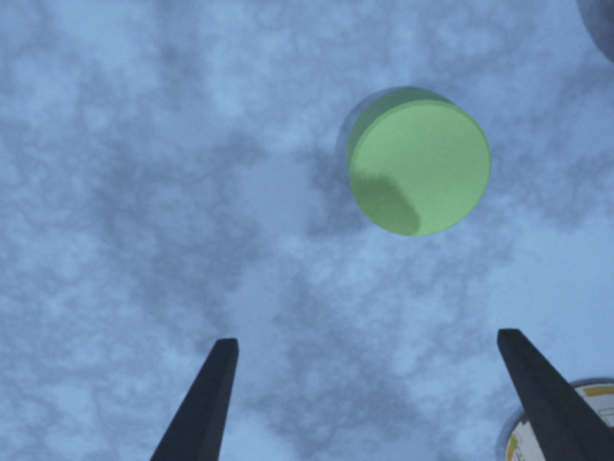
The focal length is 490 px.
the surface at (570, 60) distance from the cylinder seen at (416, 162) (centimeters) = 7.2
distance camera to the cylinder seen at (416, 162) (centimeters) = 16.8
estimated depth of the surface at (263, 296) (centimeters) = 22.1
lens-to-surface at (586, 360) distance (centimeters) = 23.6
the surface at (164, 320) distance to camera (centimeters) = 22.6
